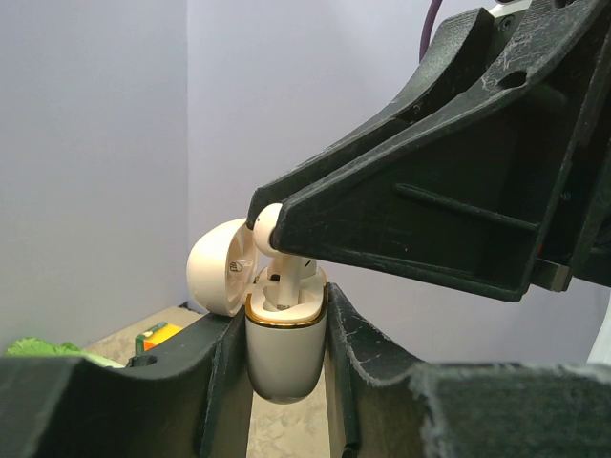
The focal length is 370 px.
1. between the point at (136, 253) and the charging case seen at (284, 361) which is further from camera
the point at (136, 253)
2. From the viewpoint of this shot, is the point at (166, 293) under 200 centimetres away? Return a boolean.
true
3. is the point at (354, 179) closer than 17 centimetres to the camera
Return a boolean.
true
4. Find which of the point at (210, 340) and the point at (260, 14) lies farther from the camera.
the point at (260, 14)
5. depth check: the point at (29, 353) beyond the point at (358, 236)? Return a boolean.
true
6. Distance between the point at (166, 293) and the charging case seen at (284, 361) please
86.7 centimetres
